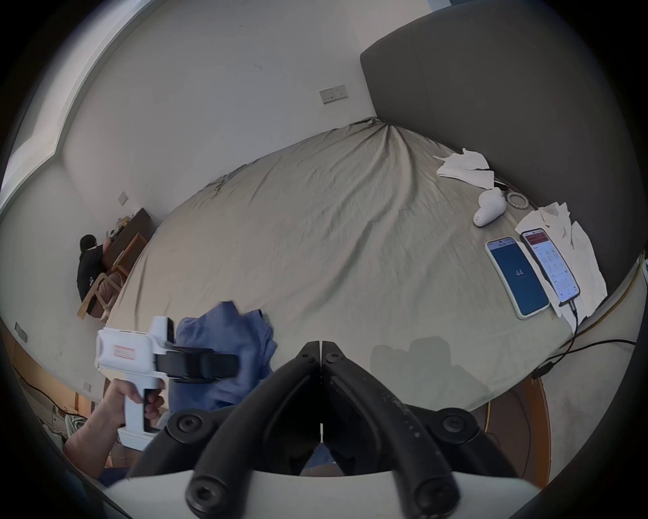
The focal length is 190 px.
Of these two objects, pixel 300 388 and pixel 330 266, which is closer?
pixel 300 388

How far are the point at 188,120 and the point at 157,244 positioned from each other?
92.7 centimetres

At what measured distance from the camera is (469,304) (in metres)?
0.22

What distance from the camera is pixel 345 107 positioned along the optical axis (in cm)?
104.5

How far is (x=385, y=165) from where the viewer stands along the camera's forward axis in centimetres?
54.7

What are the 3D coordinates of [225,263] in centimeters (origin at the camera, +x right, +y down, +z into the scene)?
(-27.0, 0.9, 48.0)

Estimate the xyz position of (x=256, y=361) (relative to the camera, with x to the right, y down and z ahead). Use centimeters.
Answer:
(-10.4, 15.5, 25.7)

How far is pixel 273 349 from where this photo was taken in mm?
277

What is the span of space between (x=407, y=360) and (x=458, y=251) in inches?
7.88

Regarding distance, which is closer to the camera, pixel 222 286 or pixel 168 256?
pixel 222 286

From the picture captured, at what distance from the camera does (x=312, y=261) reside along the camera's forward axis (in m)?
0.38

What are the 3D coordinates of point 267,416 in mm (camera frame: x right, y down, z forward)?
(-18, 51, 47)

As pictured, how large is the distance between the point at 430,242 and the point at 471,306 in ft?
0.45

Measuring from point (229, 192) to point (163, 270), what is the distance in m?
0.53

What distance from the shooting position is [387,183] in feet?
1.54

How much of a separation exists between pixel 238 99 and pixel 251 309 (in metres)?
1.38

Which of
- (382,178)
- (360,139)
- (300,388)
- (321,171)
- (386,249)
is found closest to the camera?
(300,388)

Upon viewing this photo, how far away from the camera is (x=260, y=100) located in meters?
0.95

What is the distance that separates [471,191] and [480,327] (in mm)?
335

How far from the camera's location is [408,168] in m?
0.49

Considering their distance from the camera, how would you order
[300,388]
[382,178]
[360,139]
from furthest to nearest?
1. [360,139]
2. [382,178]
3. [300,388]

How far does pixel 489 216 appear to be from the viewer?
275 mm

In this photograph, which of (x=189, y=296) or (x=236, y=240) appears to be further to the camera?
(x=236, y=240)
